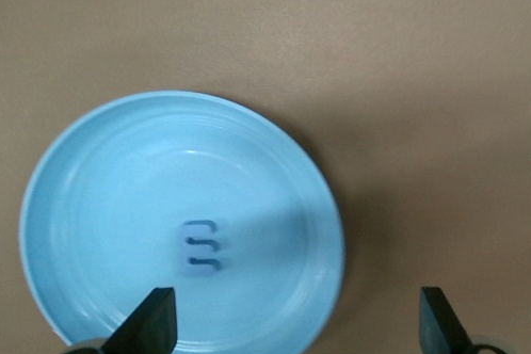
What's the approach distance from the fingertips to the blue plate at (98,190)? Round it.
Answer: 10 centimetres
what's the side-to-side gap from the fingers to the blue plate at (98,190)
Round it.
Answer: left by 13 centimetres
